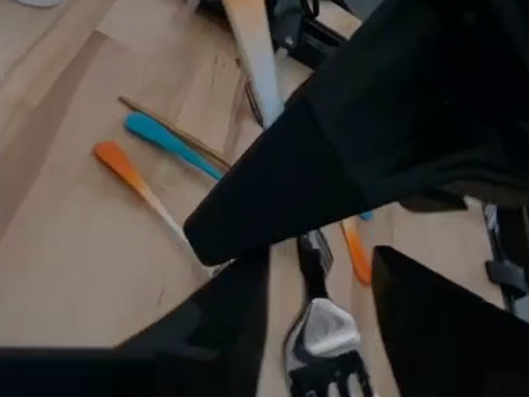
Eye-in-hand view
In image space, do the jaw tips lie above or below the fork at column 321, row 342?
above

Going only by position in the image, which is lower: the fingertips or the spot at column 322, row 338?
the spot at column 322, row 338

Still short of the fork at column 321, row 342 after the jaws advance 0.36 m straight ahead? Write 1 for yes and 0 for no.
0

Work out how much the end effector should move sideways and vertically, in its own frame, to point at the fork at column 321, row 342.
right 0.014 m and down 0.155 m

